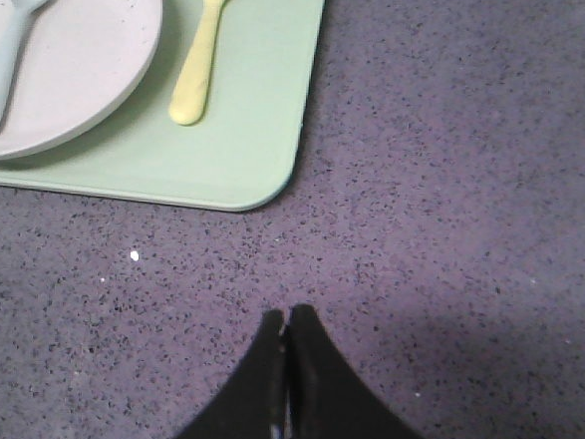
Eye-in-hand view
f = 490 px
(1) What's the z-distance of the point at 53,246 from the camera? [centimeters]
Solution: 28.9 cm
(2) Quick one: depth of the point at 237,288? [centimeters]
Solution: 27.1 cm
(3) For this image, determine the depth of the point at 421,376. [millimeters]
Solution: 245 mm
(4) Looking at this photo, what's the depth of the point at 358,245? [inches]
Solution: 10.9 in
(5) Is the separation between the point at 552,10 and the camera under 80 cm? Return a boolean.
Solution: True
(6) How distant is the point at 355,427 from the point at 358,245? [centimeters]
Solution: 21.0 cm
